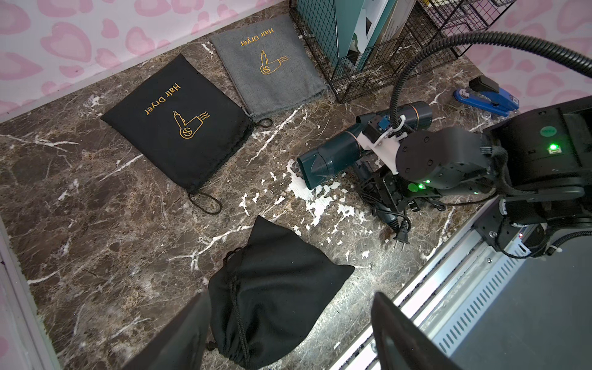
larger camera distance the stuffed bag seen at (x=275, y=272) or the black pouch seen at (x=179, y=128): the black pouch
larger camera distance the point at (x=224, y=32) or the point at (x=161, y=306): the point at (x=224, y=32)
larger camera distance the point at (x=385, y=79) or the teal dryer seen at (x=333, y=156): the point at (x=385, y=79)
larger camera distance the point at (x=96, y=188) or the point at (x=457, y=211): the point at (x=457, y=211)
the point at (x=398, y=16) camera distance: 16.8 in
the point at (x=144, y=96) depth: 17.1 in
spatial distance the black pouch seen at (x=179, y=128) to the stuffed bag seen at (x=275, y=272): 13.1 in
